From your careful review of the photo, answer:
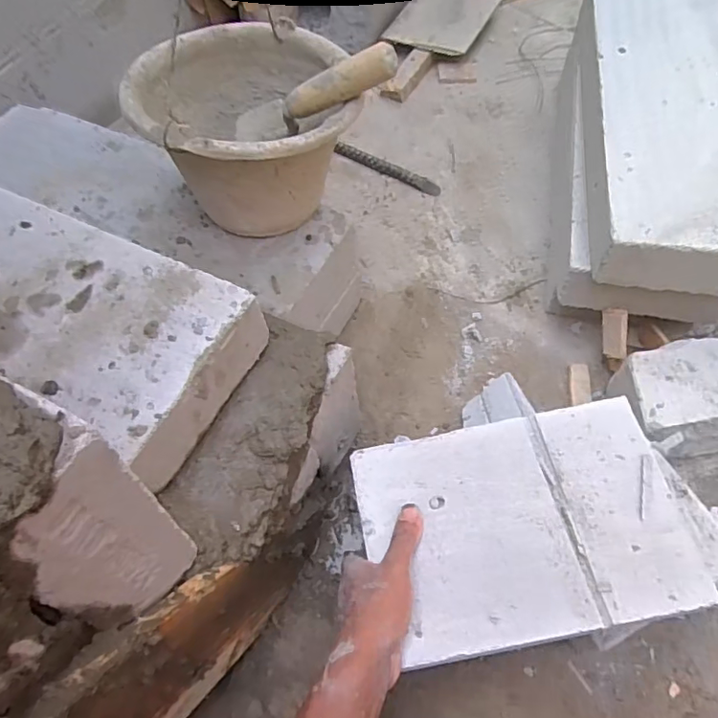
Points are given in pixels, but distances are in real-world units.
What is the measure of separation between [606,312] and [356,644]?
20.98 inches

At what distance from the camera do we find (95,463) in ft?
0.907

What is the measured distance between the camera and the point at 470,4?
1280 millimetres

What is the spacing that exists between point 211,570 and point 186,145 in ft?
1.297

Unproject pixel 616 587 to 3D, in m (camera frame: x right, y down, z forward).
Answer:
(0.221, 0.196, 0.470)

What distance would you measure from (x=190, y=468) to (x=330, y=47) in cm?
51.1

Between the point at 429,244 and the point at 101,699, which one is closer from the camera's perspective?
the point at 101,699

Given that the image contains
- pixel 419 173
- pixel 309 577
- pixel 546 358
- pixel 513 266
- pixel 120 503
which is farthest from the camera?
pixel 419 173

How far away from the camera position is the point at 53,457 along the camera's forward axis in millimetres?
255

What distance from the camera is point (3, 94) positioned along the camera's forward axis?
90.5cm

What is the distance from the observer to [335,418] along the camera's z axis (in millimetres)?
628

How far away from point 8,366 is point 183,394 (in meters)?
0.159

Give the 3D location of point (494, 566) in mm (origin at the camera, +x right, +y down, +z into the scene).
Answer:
(120, 184, 485)

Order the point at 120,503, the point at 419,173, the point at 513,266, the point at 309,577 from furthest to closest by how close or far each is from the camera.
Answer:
1. the point at 419,173
2. the point at 513,266
3. the point at 309,577
4. the point at 120,503

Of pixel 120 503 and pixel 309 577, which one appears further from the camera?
pixel 309 577

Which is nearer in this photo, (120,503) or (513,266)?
(120,503)

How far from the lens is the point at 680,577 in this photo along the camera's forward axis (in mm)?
467

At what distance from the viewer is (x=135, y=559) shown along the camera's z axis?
1.132 feet

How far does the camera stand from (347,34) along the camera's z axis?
4.008 feet

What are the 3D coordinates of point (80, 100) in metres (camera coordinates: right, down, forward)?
(-0.517, -0.480, 1.016)

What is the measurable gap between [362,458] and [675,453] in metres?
0.423

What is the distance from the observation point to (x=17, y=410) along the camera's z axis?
0.849 ft

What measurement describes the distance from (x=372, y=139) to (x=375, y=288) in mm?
388
